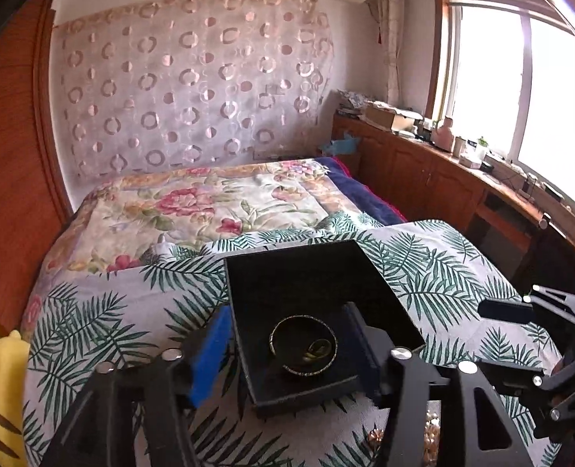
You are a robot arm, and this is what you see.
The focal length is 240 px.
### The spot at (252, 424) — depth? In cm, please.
13.4 centimetres

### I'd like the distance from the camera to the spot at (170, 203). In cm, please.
93.9 centimetres

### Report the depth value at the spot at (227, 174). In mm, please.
1223 millimetres

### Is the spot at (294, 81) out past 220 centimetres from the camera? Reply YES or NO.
NO

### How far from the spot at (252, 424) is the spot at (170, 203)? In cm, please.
97.4 centimetres

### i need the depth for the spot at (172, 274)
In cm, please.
25.1 centimetres

